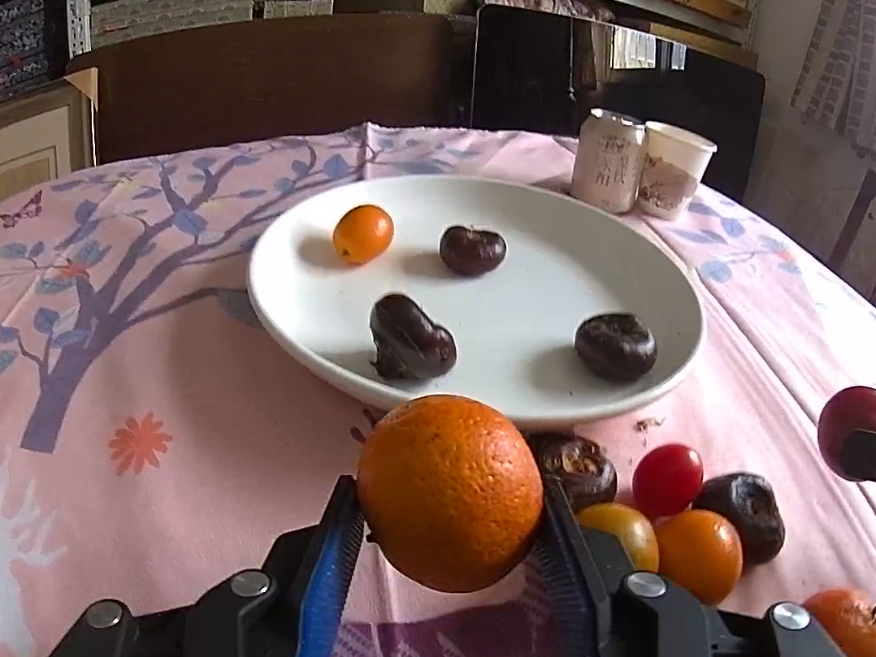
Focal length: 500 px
Input: How about the dark brown fruit at (414, 347), does it exceed 0.07 meters across?
Output: nope
Input: Need to know the nearer one: the paper cup at (676, 164) or the white oval plate at (576, 263).
Output: the white oval plate
Input: Please compute the straight-line distance between the dark brown fruit at (414, 347) and the white oval plate at (576, 263). Round it.
Output: 0.18 meters
